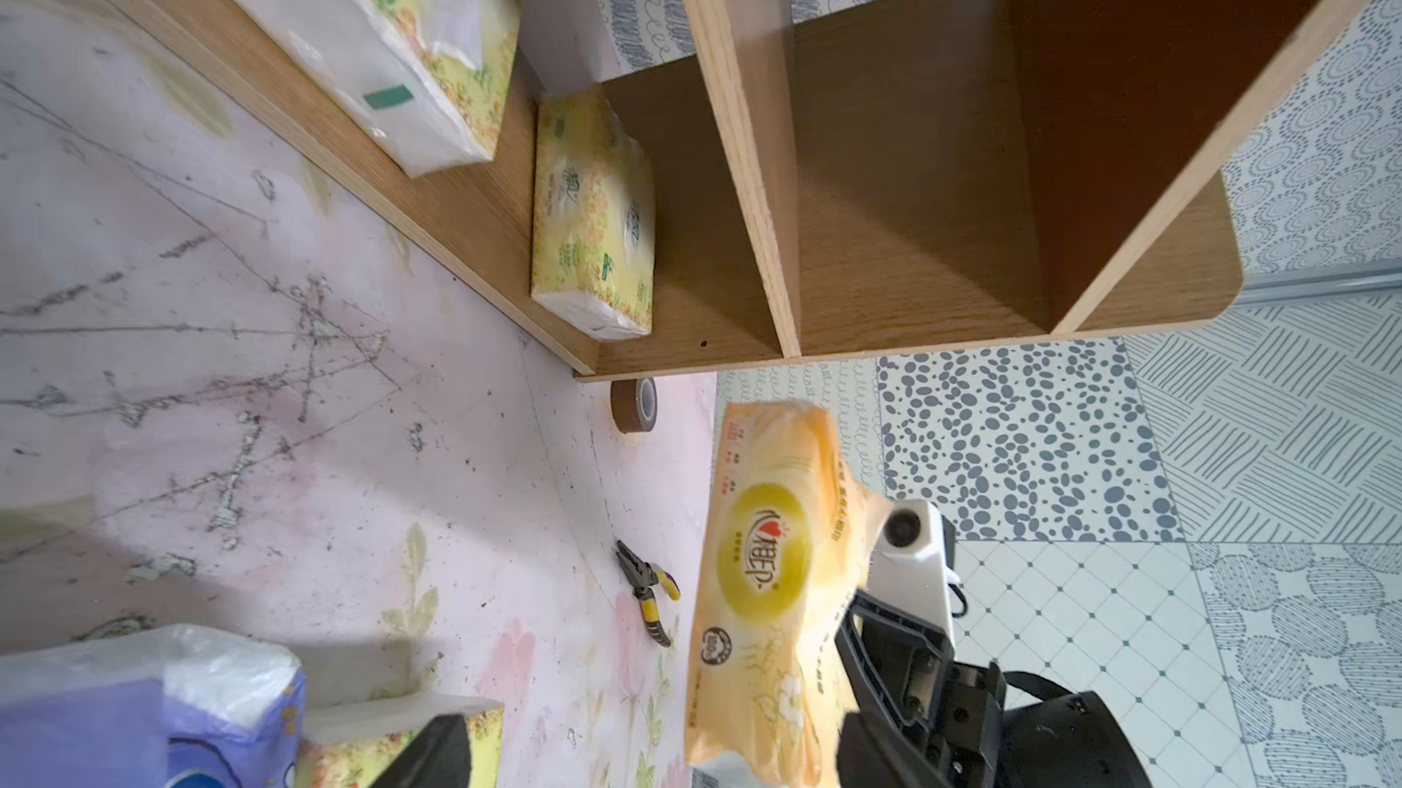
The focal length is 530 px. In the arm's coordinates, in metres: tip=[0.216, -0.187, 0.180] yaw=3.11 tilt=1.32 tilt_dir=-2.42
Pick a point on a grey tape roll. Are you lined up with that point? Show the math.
Grey tape roll: pixel (634, 403)
Spot straight below the gripper: (191, 698)
Offset right in the picture: about 0.317 m
Offset up in the picture: about 0.181 m
Picture right, in the arm's axes = (cos(yaw), sin(yaw)) = (cos(3.11), sin(3.11)) = (-1.000, 0.032)
Picture up, in the arm's axes = (-sin(yaw), cos(yaw)) = (-0.032, -1.000)
Move = offset right * picture right + offset up * picture up = 0.317 * (-1.000, 0.032) + 0.181 * (-0.032, -1.000) = (-0.323, -0.171) m
Target = tip + move = (0.216, -0.187) + (-0.323, -0.171) = (-0.107, -0.358) m
Length of the move = sqrt((-0.323)^2 + (-0.171)^2) = 0.365 m
Lined up (within 0.02 m)? 0.365 >= 0.02, so no
